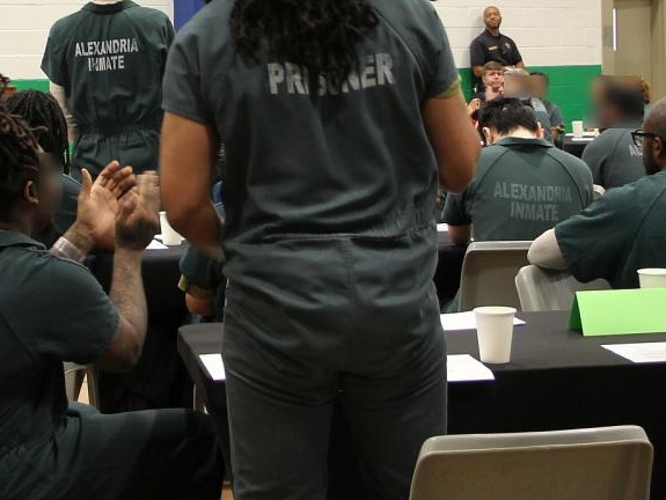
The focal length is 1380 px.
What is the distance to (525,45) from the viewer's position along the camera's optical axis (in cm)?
1253

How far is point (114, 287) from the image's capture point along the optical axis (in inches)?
96.5

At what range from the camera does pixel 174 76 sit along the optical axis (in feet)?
6.62

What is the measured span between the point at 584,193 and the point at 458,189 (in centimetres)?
206

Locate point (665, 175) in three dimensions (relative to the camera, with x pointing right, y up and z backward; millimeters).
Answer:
(749, 168, -3093)

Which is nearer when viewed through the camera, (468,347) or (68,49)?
(468,347)

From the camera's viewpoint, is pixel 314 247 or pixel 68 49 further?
pixel 68 49

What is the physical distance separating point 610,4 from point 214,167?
1170 cm

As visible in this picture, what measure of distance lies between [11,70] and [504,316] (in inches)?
299

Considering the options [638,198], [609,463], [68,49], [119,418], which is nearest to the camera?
[609,463]

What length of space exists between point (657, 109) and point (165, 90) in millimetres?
1652

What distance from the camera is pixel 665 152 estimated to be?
332cm

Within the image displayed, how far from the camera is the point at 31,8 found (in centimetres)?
952

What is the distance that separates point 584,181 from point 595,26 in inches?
368

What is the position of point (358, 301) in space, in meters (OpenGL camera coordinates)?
(0.04, -0.07, -1.95)

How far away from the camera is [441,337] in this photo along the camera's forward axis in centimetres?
209

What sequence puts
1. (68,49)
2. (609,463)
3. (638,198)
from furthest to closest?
(68,49)
(638,198)
(609,463)

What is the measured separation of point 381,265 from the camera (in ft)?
6.46

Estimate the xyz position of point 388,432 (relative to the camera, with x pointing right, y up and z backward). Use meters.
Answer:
(0.08, -0.27, -2.05)

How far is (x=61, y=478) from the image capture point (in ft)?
7.65

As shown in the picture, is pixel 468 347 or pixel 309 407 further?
pixel 468 347

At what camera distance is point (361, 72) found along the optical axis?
1.99 m

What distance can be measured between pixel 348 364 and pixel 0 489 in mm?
689
